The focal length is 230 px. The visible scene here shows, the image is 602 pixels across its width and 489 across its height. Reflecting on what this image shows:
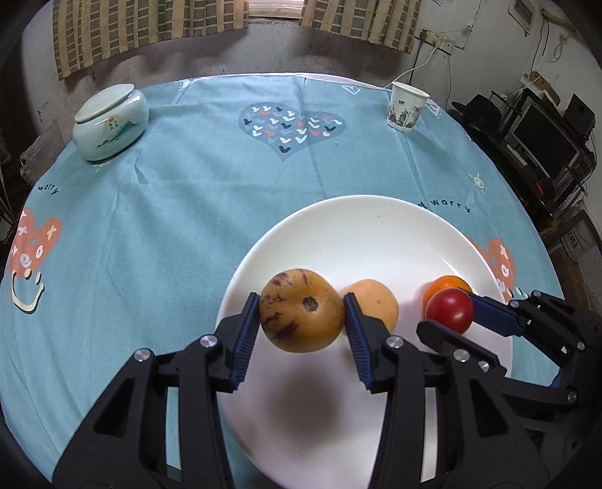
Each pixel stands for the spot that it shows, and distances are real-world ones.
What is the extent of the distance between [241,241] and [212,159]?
0.125 metres

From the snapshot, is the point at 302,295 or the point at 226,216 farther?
the point at 226,216

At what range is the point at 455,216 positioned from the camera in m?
0.255

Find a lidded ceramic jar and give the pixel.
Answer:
(109,122)

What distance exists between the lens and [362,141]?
315 millimetres

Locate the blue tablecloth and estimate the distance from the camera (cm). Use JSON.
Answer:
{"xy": [169, 225], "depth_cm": 19.5}

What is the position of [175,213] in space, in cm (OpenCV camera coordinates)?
(-12.3, -2.5, 20.3)

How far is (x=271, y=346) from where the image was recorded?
14.6 cm

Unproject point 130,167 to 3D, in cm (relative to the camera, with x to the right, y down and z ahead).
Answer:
(-22.1, -9.2, 23.0)

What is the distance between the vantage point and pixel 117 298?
0.486 ft

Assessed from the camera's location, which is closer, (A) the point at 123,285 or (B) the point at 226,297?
(B) the point at 226,297

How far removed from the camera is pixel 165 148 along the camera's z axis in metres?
0.257

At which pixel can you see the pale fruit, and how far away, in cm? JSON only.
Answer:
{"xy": [376, 304], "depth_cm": 14.3}

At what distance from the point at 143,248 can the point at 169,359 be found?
0.148 meters

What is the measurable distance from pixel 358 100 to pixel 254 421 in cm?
50.7

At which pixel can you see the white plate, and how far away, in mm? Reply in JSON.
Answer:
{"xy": [357, 225], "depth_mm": 199}

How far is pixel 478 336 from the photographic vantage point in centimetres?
16.0

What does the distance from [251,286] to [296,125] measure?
0.261 metres

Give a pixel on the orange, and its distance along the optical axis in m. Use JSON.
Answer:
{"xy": [445, 285], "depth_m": 0.156}

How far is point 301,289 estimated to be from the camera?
11.0 centimetres

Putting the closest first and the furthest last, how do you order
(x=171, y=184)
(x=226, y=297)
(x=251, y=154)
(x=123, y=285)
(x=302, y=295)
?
(x=302, y=295), (x=226, y=297), (x=123, y=285), (x=171, y=184), (x=251, y=154)

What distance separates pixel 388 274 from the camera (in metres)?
0.191

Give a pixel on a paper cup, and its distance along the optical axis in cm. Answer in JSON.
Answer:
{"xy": [408, 107], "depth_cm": 32.3}
